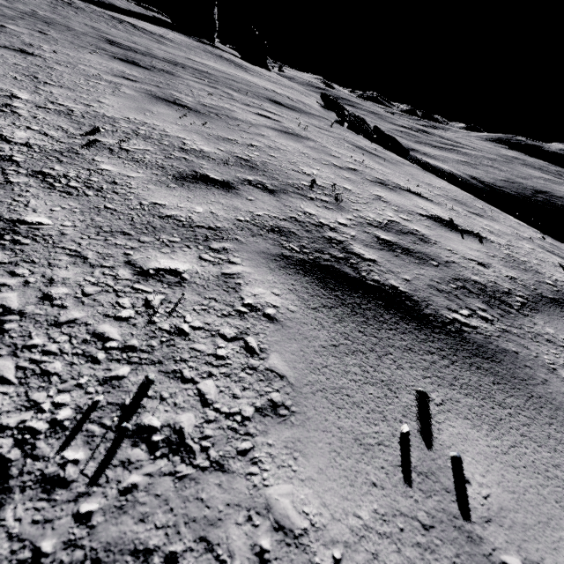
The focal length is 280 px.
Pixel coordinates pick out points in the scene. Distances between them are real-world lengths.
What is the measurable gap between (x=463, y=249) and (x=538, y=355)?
3.75 ft

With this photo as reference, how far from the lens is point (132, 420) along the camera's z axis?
656 mm

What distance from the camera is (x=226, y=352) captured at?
34.5 inches

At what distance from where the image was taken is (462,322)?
4.55 feet

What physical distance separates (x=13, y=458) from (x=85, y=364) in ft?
0.74

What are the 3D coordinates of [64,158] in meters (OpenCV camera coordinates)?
(-1.28, -0.73, 1.66)

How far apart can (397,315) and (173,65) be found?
11288 millimetres

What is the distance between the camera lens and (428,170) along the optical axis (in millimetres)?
52438

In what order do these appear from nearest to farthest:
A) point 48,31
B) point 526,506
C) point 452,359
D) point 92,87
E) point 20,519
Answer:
point 20,519 → point 526,506 → point 452,359 → point 92,87 → point 48,31

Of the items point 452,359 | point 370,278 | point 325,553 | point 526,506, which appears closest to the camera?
point 325,553

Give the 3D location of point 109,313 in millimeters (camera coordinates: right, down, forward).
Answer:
(-536, 97, 877)

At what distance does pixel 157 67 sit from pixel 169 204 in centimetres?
812

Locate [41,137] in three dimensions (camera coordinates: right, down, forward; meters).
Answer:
(-1.54, -0.92, 1.81)

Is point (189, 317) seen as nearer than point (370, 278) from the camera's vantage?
Yes

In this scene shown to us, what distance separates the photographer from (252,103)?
21.5 ft

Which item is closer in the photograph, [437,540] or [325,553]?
[325,553]

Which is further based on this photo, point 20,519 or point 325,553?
point 325,553

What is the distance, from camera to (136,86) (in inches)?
164

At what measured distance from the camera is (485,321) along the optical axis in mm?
1461

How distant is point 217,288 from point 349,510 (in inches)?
31.1

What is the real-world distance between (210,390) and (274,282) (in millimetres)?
580

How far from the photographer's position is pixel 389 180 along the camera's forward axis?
385cm

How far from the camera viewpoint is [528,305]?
69.4 inches
